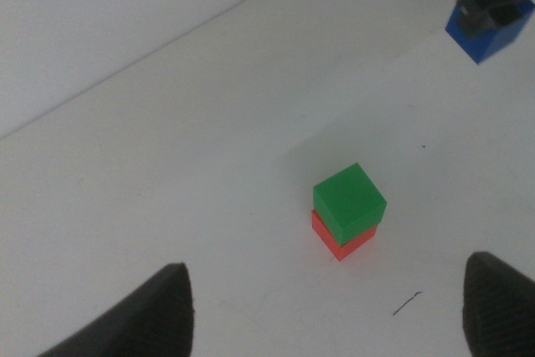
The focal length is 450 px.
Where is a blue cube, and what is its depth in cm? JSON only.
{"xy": [481, 45], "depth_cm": 36.8}
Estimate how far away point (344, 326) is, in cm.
45.1
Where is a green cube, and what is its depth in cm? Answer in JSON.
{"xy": [349, 201], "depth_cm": 39.8}
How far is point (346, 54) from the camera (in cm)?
63.8
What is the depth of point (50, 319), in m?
0.462
